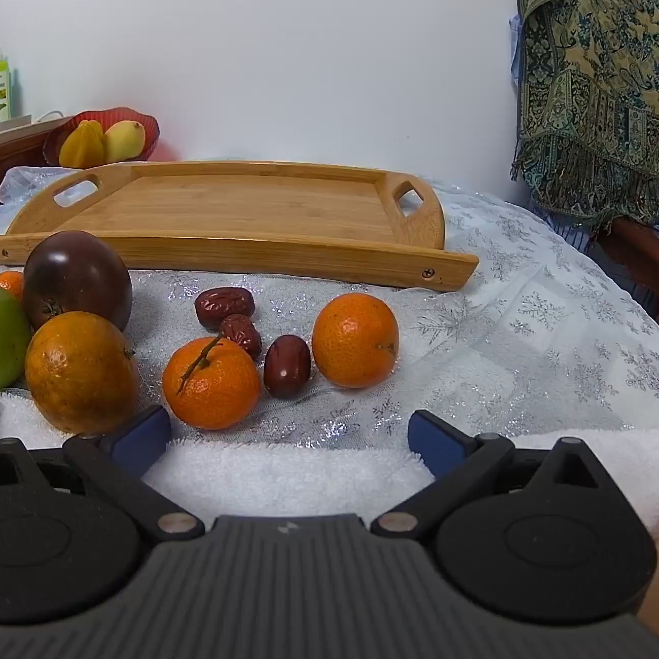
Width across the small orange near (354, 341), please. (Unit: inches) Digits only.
1.4
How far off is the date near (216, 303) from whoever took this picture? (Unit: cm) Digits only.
19.0
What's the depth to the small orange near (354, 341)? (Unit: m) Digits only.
0.150
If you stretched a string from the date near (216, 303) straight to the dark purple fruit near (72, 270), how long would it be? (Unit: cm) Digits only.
7.5
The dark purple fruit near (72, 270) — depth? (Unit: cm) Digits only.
15.4
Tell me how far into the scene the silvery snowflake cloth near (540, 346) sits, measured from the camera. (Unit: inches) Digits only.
7.6
